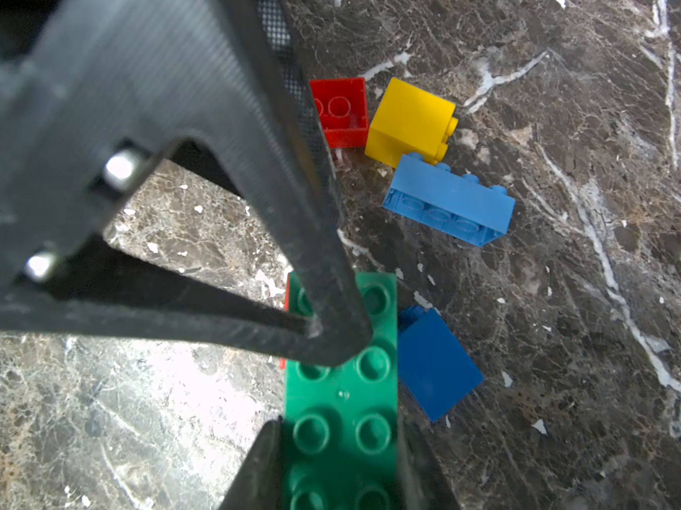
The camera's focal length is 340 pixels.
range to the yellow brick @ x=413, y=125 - 7 inches
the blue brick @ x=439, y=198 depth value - 7 inches
